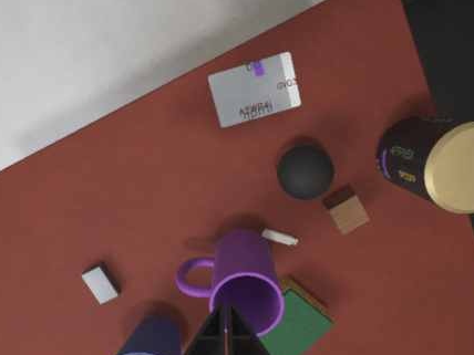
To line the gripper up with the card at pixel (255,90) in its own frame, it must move 9 cm up.
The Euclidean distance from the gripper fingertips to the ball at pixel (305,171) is 23 cm.
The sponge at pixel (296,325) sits 41 cm from the camera.
